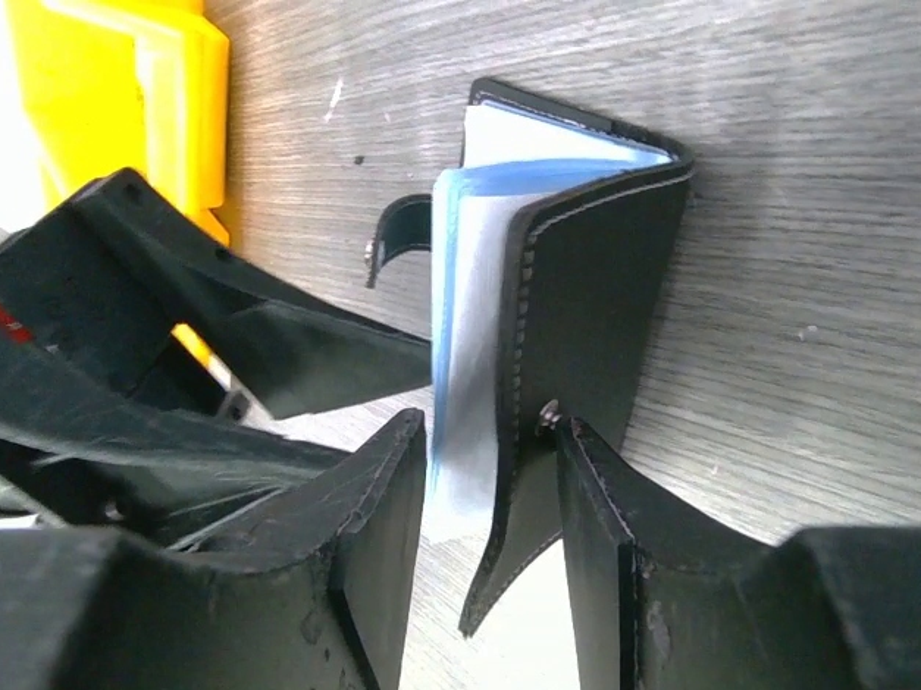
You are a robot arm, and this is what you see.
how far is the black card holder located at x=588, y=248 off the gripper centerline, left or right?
The horizontal offset in the image from the tool tip to the black card holder located at x=588, y=248 is 0.02 m right.
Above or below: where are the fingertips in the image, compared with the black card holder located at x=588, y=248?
The fingertips appear below the black card holder located at x=588, y=248 in the image.
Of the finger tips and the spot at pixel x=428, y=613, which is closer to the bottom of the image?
The spot at pixel x=428, y=613 is nearer the bottom of the image than the finger tips.
